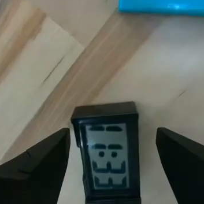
Prompt: For a student exercise: find the displacement, in the gripper frame, from the fingertips to the grey display at (110, 154). In metres, please. Roughly is fine.
Response: 0.00 m to the left, 0.00 m down and 0.02 m back.

